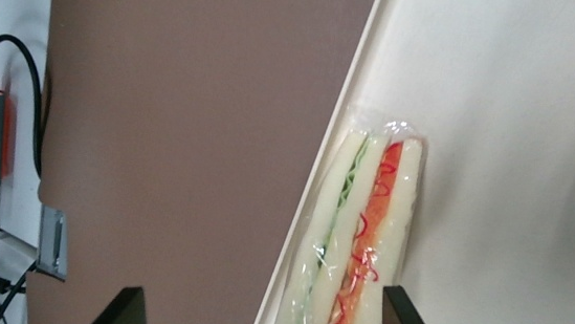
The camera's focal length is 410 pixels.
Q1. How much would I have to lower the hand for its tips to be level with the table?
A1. To bring its tips level with the table, the hand must descend 4.6 inches.

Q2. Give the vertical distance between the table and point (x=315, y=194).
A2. Measured up from the table, point (x=315, y=194) is at 0.0 inches.

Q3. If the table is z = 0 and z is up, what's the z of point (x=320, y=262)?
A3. Measured up from the table, point (x=320, y=262) is at 1.0 inches.

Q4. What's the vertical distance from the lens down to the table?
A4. The camera is 9.7 inches above the table.

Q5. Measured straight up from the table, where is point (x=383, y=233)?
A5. Measured up from the table, point (x=383, y=233) is at 0.7 inches.

